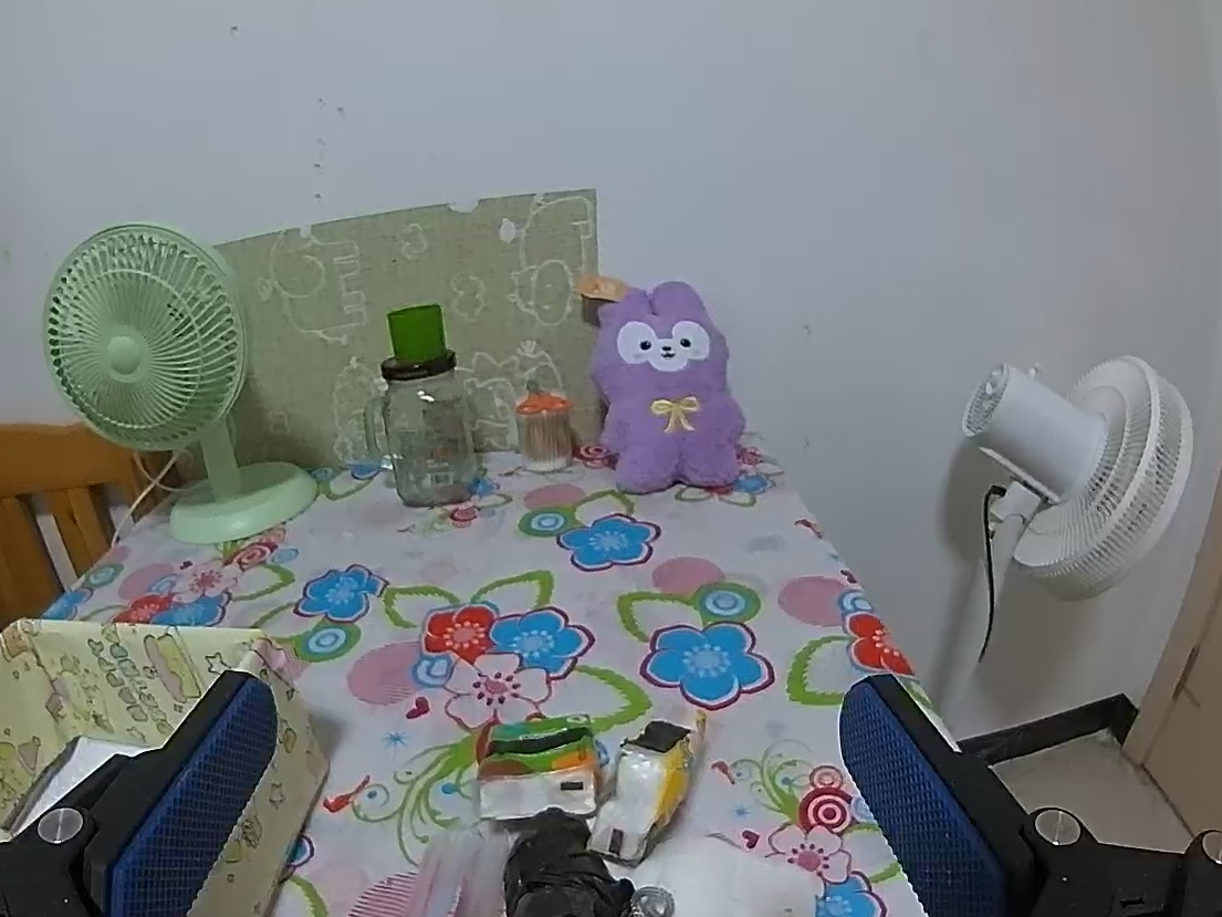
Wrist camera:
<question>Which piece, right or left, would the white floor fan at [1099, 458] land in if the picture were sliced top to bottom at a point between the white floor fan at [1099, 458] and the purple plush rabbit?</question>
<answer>right</answer>
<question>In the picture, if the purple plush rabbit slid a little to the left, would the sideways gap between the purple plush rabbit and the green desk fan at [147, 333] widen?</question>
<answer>no</answer>
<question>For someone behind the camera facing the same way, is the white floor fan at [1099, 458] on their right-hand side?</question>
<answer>yes</answer>
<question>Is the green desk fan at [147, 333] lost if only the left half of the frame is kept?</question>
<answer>no</answer>
